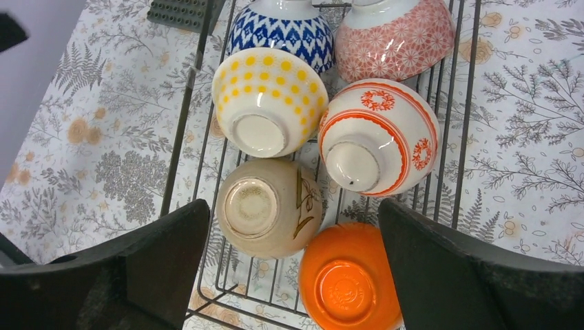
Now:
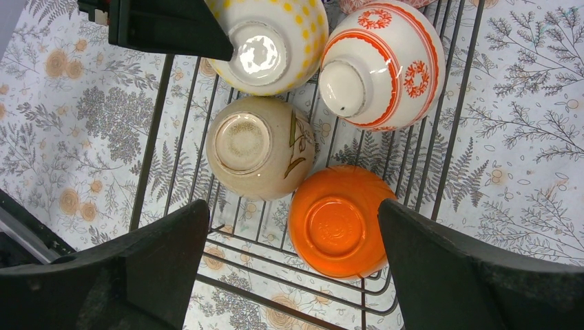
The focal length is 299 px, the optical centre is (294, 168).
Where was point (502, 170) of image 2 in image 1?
[514, 222]
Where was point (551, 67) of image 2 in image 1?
[551, 116]
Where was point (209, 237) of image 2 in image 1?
[223, 297]
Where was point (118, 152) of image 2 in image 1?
[134, 213]
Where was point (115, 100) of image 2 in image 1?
[130, 163]
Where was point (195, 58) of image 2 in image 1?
[205, 121]
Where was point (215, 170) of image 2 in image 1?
[226, 234]
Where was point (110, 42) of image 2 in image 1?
moved
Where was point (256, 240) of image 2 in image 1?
[270, 301]
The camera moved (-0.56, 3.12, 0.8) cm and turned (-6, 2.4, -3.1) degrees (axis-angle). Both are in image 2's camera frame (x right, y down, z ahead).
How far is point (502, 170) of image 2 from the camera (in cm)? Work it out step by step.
Same point in image 1: (514, 222)
Lens distortion: small
Corrected for the turn = (514, 222) rotated by (6, -2.4, 3.1) degrees = (490, 200)
Disparity in y = 200 - 170 = 30 px
Pixels from centre = 200 - 168 = 32 px
Depth = (focal length * move down - pixels from centre * move ahead) / disparity = (299 * 3.12 - 32 * 0.8) / 30 = (932.88 - 25.6) / 30 = 907.28 / 30 = 30.2 cm
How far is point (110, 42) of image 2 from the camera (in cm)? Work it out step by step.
Same point in image 1: it moved, so can't triangulate
Estimated depth: about 18.6 cm
